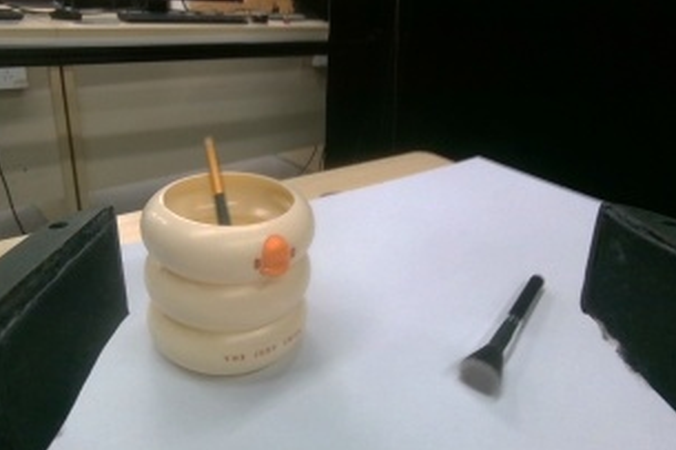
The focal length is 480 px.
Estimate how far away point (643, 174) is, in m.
1.062
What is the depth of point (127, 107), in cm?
148.3
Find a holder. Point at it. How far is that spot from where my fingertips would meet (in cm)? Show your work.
Where the fingertips would meet: pixel (344, 222), depth ≈ 11.4 cm
Holder: pixel (229, 269), depth ≈ 25.1 cm
Forward = object depth - fingertip depth = 25.1 - 11.4 = 13.7 cm
Right of the fingertips ≈ -4.8 cm
Down from the fingertips ≈ 3.4 cm
Total distance = sqrt(forward^2 + right^2 + down^2) = sqrt(13.7^2 + (-4.8)^2 + 3.4^2) = 14.9 cm
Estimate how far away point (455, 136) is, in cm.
150.1
